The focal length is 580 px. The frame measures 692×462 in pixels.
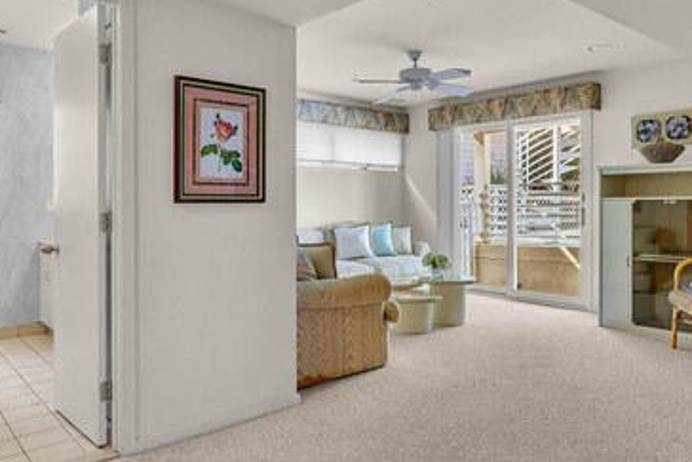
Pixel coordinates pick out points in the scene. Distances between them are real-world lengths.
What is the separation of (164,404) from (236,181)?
111cm

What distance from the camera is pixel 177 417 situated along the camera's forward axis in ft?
9.15

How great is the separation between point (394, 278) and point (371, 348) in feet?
5.87

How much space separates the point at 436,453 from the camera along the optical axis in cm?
266

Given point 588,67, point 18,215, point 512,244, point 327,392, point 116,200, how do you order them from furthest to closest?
1. point 512,244
2. point 588,67
3. point 18,215
4. point 327,392
5. point 116,200

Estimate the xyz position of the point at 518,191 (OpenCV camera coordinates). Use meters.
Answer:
(1.96, -0.47, 6.70)

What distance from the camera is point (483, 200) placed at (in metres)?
7.14

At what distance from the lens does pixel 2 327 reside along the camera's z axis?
15.3ft

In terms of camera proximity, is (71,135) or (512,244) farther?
(512,244)

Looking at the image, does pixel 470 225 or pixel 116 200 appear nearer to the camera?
pixel 116 200

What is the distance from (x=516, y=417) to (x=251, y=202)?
1764 millimetres

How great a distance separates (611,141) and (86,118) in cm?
501

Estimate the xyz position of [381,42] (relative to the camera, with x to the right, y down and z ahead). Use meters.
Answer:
(0.29, -1.56, 4.76)

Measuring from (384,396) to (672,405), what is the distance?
157 centimetres

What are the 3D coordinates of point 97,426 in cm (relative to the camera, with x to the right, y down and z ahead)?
(-114, 89, 271)

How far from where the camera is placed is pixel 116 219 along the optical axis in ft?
8.43

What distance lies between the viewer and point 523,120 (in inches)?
257

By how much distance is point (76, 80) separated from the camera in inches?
111

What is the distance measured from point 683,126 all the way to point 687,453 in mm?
3625

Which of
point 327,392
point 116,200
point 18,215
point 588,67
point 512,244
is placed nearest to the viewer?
point 116,200

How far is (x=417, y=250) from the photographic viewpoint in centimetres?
725

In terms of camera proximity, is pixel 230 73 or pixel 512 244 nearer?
pixel 230 73

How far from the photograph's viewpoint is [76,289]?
2.85 m
